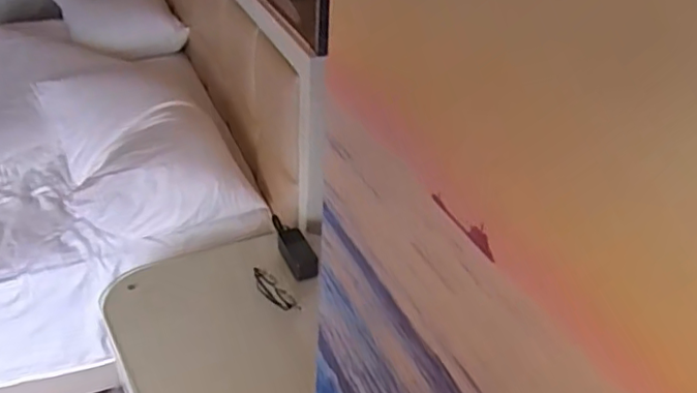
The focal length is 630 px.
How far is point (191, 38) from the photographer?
7.350 feet

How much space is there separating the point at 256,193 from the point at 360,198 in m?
0.944

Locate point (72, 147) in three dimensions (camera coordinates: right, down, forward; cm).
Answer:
(-73.9, -13.2, 168.2)

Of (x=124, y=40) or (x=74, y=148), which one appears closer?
(x=74, y=148)

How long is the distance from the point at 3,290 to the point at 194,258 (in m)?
0.433

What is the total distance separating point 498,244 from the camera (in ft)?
2.396

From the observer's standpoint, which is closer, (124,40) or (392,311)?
(392,311)

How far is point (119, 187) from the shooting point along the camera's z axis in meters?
1.440

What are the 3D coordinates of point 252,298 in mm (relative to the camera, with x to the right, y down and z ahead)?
(-195, 207, 1277)

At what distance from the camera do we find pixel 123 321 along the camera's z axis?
4.062 ft

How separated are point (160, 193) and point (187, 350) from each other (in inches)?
15.82

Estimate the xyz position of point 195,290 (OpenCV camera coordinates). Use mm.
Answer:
(-313, 192, 1286)

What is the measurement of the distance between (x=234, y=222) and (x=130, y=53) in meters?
1.067

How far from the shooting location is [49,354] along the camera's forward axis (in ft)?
4.756

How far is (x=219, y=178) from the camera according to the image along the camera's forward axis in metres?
1.500

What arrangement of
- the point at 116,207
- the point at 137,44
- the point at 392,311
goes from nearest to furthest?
the point at 392,311 → the point at 116,207 → the point at 137,44

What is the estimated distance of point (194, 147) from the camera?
1507mm

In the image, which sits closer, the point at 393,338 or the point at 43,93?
the point at 393,338

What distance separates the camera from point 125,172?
1.442m

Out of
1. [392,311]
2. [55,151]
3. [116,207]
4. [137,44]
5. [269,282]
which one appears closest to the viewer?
[392,311]

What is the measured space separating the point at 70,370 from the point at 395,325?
1200mm

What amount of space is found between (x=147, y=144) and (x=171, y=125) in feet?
0.312

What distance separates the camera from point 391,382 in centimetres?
60.1
